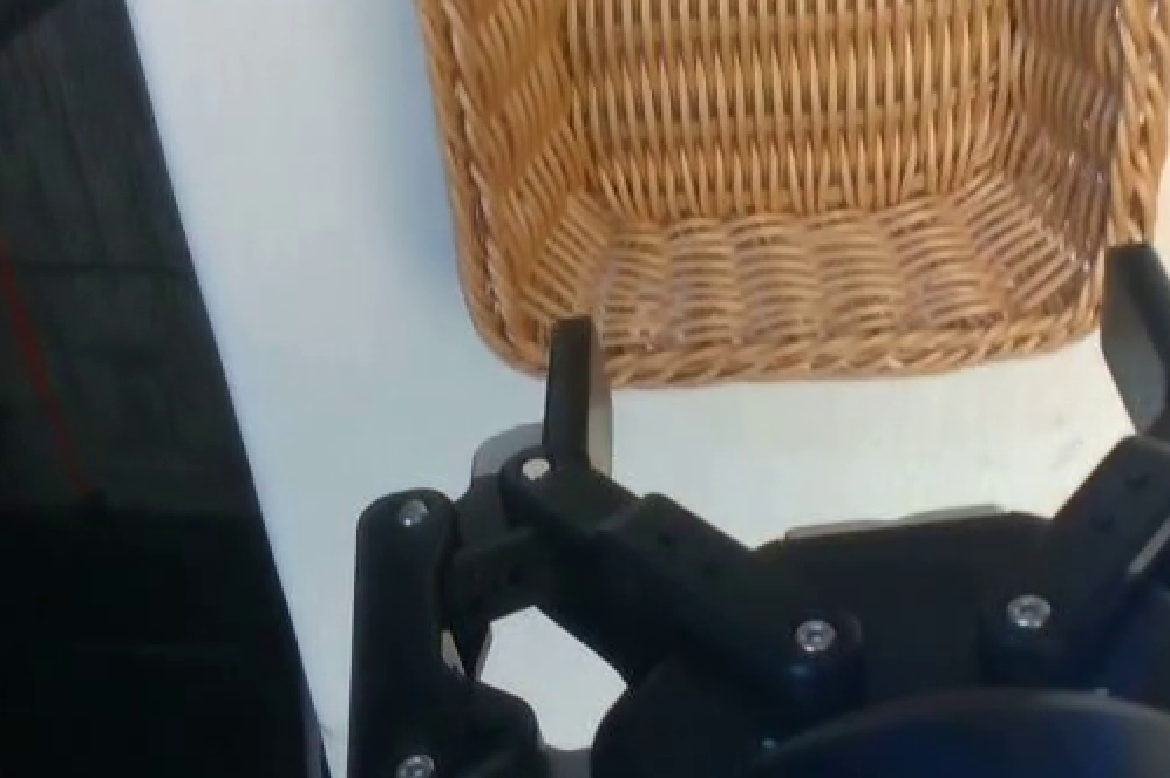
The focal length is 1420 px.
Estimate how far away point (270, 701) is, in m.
1.473
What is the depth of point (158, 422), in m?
1.535
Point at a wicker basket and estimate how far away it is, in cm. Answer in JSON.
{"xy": [784, 153], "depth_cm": 42.8}
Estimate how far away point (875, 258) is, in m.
0.436
